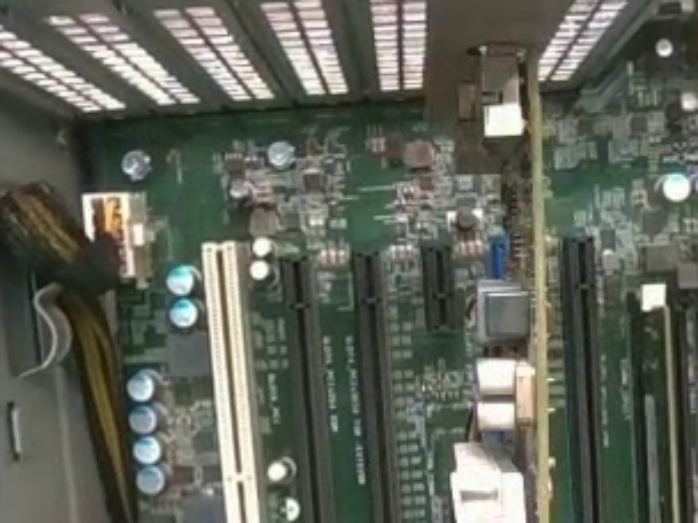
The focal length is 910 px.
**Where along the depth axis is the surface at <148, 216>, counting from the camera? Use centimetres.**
Around 27.5 cm.

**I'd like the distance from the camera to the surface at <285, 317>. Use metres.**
Around 0.262 m.

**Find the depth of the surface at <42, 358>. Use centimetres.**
Around 23.0 cm.

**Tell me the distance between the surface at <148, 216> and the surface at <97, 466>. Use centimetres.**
Around 7.4 cm.

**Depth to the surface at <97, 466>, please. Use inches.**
Around 10.4 in.

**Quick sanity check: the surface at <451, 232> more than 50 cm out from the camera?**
No.

